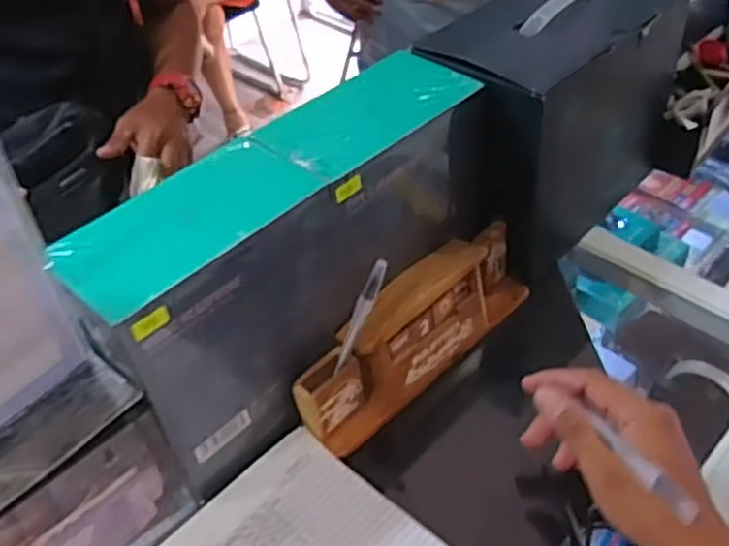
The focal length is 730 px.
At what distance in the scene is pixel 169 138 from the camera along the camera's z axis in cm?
95.9

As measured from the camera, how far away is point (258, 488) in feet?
1.758

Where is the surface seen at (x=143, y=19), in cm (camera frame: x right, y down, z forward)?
(-31.6, -36.5, 107.5)

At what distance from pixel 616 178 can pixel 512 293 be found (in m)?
0.155

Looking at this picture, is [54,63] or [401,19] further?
[401,19]

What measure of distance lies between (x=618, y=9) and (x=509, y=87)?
14.7cm

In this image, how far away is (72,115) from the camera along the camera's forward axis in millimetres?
939

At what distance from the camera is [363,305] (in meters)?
0.512

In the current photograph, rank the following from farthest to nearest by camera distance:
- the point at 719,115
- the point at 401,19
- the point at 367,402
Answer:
the point at 401,19 > the point at 719,115 > the point at 367,402

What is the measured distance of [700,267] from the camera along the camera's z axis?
1.043 meters

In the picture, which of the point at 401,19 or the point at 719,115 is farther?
the point at 401,19

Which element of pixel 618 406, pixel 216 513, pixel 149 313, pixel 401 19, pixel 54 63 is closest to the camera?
pixel 149 313

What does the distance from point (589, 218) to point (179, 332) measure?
0.409 m

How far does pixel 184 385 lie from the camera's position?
468mm

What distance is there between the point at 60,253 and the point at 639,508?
1.243 feet

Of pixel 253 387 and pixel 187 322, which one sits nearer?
pixel 187 322

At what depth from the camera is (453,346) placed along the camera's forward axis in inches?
23.53

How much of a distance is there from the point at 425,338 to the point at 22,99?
0.701m

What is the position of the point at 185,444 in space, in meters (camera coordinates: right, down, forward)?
(-0.119, 0.115, 0.495)

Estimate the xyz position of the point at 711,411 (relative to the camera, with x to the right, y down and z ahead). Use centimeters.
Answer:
(35.9, 14.4, 73.5)

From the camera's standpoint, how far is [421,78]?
561 millimetres

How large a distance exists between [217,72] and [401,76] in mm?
1855

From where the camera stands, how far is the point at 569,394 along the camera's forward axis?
1.569ft
